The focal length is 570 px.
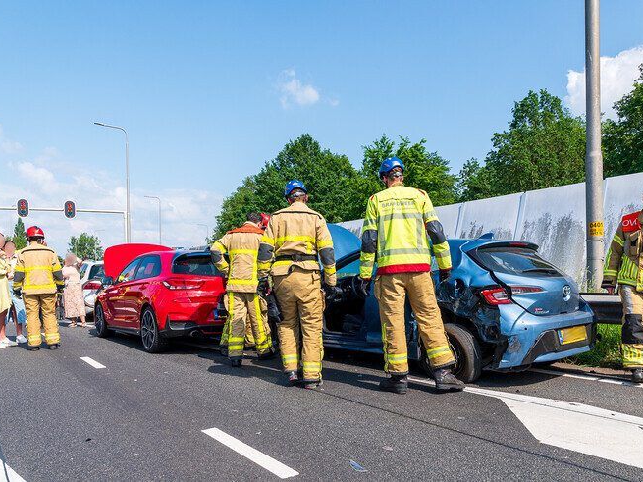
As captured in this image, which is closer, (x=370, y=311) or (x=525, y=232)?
(x=370, y=311)

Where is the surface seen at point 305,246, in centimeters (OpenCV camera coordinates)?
(-16, 6, 578)

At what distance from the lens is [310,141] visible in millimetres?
61945

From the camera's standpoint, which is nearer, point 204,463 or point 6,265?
point 204,463

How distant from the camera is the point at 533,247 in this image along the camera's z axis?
6.04m

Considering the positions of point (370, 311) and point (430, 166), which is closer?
point (370, 311)

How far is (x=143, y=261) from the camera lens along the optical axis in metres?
9.43

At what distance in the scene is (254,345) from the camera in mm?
7439

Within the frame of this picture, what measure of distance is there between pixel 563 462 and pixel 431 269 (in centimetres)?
256

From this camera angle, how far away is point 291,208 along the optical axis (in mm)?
5907

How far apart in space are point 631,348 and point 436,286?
1933 mm

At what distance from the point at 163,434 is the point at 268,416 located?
0.84 m

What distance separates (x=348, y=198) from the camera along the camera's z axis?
51052mm

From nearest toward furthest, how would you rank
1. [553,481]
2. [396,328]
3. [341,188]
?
[553,481] < [396,328] < [341,188]

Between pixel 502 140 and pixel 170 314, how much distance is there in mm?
51177

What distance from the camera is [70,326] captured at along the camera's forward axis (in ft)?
43.9

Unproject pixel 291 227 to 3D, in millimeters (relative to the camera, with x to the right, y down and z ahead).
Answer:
(-310, -140, 5836)

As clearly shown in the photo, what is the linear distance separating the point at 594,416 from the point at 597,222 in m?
4.39

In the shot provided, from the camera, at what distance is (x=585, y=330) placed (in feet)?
18.4

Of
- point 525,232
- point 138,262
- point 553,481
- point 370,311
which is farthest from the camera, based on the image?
point 525,232

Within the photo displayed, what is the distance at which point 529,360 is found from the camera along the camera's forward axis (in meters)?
5.14

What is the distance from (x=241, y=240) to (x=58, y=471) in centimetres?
404

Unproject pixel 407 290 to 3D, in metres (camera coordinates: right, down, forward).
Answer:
(0.79, 0.45, 5.21)
